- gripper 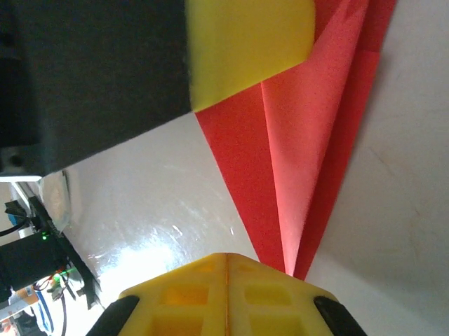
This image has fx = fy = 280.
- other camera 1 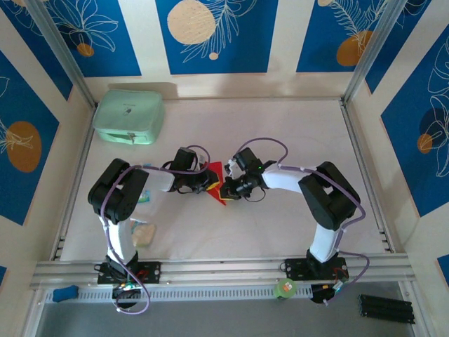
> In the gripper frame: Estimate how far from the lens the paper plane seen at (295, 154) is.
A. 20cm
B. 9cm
B. 9cm
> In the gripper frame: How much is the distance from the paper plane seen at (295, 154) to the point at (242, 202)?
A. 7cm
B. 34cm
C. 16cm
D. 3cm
D. 3cm
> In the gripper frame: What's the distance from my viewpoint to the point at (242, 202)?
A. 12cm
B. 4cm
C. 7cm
A. 12cm
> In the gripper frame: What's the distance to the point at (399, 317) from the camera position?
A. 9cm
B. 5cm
A. 9cm
